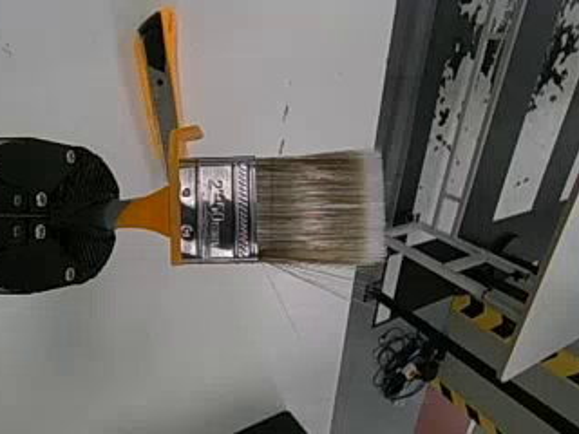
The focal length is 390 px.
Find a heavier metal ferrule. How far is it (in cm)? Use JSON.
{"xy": [218, 179], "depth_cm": 18.0}
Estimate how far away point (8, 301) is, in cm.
34.6
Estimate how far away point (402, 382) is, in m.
2.322
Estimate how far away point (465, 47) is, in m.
1.581
